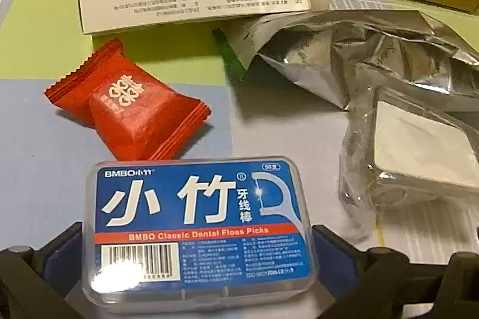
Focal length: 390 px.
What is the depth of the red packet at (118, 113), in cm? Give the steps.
True size ≈ 3.7 cm
Endpoints: (100, 136), (150, 75)
Apparent size = √((150 - 100)² + (136 - 75)²) = 79 px
Depth = focal length · true size / apparent size = 390 · 3.7 / 79 = 18.3 cm
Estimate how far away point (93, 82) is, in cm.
18.5
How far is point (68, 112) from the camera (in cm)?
19.8
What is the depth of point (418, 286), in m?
0.084
